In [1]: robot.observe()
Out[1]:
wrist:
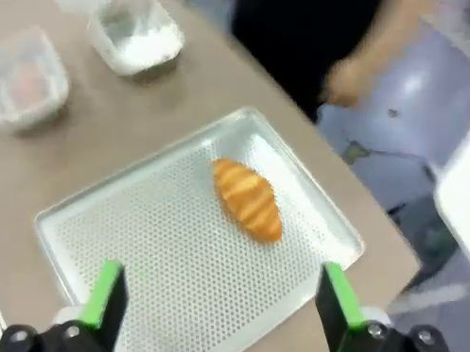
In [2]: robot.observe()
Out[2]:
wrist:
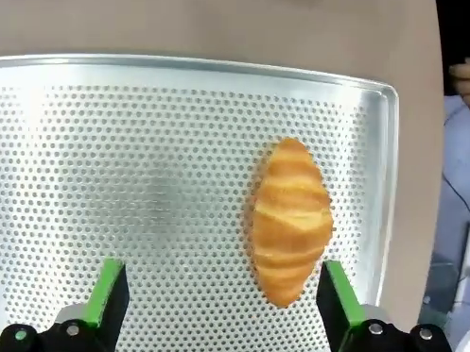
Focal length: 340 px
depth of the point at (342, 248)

Its depth is about 32.1 centimeters.

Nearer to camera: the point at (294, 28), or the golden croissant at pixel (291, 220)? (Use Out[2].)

The golden croissant at pixel (291, 220) is closer.

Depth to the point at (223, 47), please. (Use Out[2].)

About 28.5 centimeters from the camera.

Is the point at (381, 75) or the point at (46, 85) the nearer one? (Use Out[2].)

The point at (46, 85) is closer.

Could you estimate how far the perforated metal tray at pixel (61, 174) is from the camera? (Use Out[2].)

Close to 26.0 centimeters.

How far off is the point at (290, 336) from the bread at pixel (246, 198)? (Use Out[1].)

Estimated: 20.4 centimeters.

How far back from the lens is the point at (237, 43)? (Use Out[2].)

About 28.8 centimeters from the camera.

